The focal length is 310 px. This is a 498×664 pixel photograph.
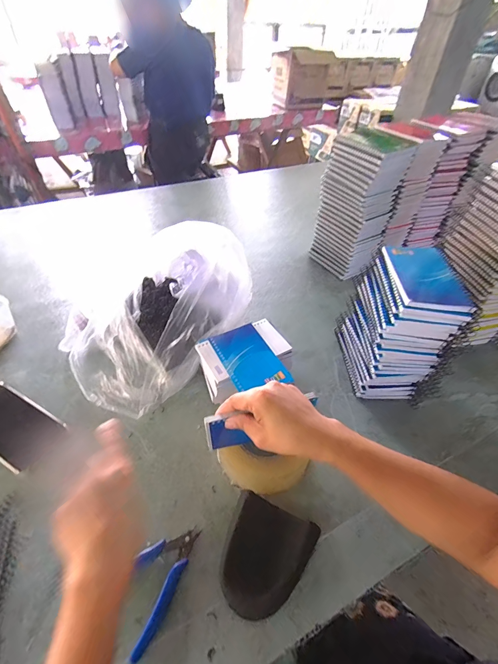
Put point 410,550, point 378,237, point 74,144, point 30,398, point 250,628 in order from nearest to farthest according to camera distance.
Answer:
point 250,628, point 410,550, point 30,398, point 378,237, point 74,144

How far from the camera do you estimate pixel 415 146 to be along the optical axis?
0.570 m

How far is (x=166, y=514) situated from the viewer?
397 mm

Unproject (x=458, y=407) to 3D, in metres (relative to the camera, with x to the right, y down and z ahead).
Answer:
(0.340, 0.123, 0.511)

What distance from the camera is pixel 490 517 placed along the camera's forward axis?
0.299 metres

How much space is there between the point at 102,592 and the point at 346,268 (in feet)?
2.274

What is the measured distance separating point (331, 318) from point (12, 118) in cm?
199.0

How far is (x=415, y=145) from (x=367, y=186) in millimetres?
105

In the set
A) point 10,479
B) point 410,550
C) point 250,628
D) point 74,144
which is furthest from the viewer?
point 74,144

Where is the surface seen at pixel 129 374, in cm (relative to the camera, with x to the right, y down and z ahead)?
(-20.0, 7.0, 52.6)

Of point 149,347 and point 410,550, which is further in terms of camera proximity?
point 149,347

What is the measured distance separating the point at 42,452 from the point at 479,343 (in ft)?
2.507

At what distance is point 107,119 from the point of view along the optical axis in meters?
2.018

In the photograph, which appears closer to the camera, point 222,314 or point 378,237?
point 222,314

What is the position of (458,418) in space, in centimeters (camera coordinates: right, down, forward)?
(33.1, 13.7, 49.7)

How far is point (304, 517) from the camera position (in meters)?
0.405

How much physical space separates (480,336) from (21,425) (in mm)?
795

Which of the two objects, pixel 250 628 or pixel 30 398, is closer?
pixel 250 628

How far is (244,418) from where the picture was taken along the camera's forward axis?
342 mm

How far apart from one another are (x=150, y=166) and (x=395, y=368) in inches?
101.76

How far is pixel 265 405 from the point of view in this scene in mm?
309

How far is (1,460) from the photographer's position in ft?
1.421

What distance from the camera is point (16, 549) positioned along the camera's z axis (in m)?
0.366
